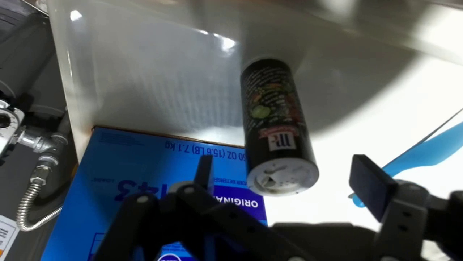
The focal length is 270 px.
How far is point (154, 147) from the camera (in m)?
0.239
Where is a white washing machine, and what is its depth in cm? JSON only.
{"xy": [144, 83], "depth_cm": 20.8}
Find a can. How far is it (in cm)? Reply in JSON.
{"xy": [276, 112], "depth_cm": 15.8}
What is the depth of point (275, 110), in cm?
15.9
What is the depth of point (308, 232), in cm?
9.3
